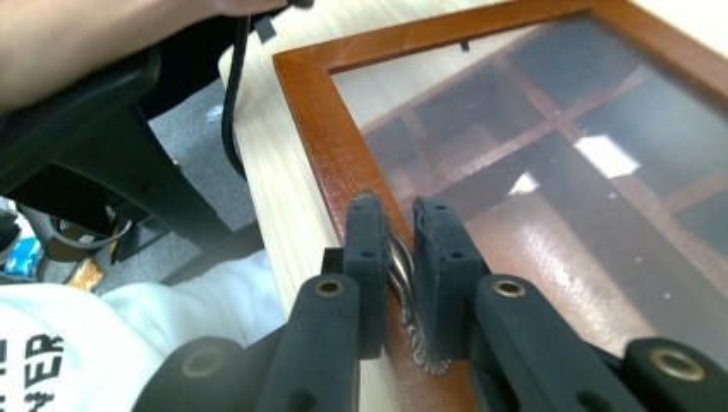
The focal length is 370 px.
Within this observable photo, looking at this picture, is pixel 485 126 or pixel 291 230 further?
pixel 291 230

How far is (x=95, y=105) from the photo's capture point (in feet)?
1.08

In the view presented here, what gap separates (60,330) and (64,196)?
1330 mm

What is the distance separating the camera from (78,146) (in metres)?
0.37

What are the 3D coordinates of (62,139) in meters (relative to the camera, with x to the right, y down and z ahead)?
(-0.282, -0.062, 0.347)

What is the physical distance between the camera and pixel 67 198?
52.25 inches

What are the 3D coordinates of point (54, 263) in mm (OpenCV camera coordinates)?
(-1424, 267, 1705)

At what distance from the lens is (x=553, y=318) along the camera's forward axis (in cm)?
6.2

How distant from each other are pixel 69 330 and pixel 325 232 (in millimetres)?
214

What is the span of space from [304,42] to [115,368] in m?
0.35

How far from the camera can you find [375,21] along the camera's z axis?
385 millimetres

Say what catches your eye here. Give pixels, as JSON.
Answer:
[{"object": "small silver metal catch", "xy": [399, 265]}]

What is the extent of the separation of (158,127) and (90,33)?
1.82 meters

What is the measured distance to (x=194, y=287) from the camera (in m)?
0.38

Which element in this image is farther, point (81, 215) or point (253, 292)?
point (81, 215)

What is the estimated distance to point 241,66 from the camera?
0.35m

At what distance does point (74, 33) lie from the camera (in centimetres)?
29.4
